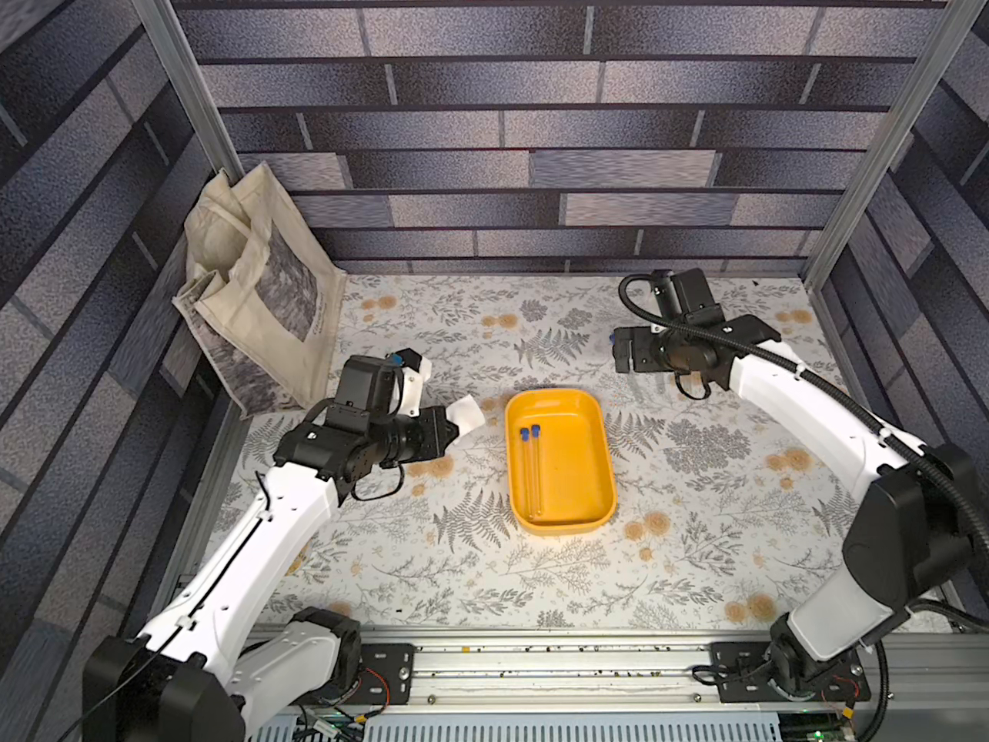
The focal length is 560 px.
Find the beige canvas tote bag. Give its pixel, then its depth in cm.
(261, 296), 92.2 cm
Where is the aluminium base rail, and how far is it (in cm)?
(517, 679), 76.6 cm
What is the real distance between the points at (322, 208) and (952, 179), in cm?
111.0
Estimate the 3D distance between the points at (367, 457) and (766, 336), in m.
0.452
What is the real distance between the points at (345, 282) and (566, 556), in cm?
74.2
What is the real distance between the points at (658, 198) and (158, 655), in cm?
103.4
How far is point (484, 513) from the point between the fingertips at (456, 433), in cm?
18.0
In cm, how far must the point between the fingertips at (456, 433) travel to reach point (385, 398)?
18.8
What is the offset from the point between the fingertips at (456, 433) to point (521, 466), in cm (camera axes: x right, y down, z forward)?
9.4, 8.2, 14.2
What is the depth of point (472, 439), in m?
0.985
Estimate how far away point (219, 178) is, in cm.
100.9
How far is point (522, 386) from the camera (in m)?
1.060
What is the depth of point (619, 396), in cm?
104.3
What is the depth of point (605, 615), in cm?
80.7
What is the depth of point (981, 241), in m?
0.814
